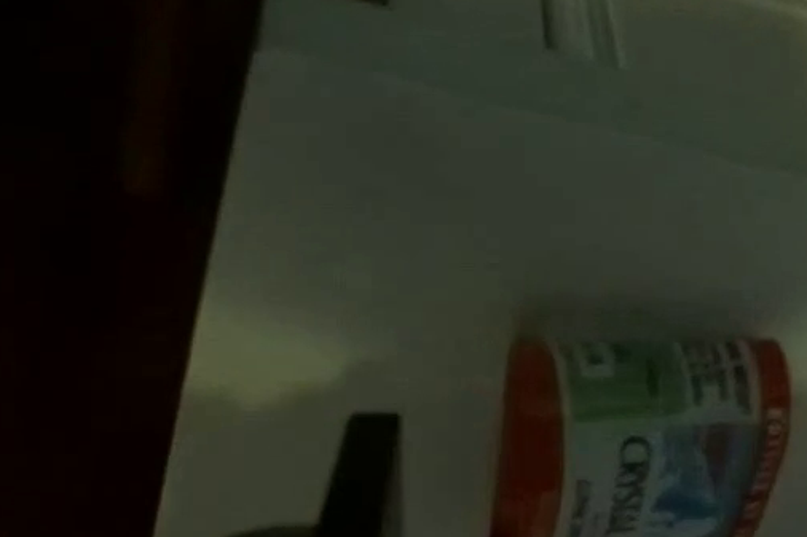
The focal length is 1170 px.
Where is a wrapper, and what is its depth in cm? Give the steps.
Location: (641, 459)
Edge pixels: (498, 466), (768, 503)
Span in the image = sqrt((768 - 498)^2 + (503 - 466)^2) = 273 px
Actual span: about 4.4 cm
Distance = focal length * actual span / span in the image = 1170 * 4.4 / 273 = 18.9 cm
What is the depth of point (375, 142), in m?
0.161
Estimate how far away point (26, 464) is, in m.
0.278
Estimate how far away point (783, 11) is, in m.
0.258
